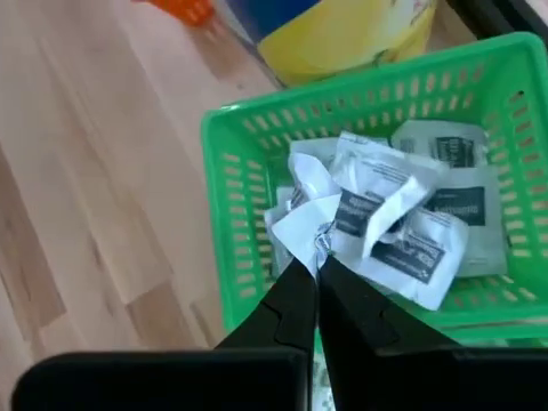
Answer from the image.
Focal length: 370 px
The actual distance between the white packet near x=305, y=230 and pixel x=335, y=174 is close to 0.03 metres.
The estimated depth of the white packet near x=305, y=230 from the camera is 0.17 metres.
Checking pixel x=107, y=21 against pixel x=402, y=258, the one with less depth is pixel x=402, y=258.
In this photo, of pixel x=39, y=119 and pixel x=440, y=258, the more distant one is pixel x=39, y=119.
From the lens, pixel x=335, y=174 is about 0.18 metres away.
